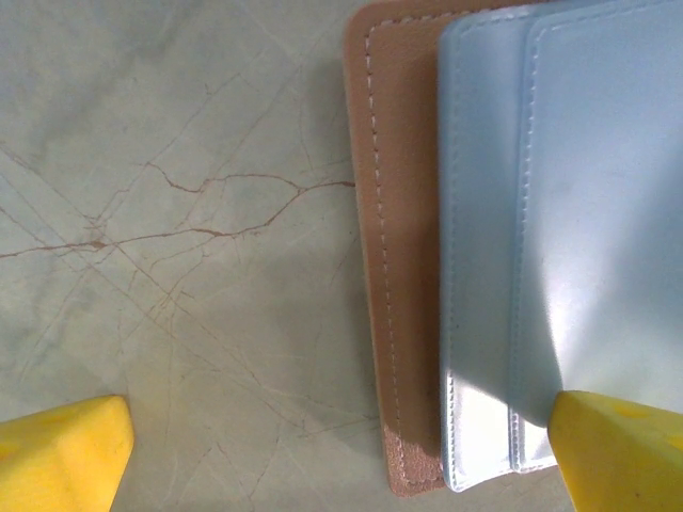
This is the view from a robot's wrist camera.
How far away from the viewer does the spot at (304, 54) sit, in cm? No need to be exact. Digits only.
7
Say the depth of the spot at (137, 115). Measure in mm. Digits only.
74
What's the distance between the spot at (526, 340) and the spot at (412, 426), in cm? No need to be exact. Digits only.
3
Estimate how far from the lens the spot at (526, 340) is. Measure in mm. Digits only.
83
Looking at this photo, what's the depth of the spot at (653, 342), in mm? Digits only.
89
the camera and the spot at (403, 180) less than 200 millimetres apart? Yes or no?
Yes.
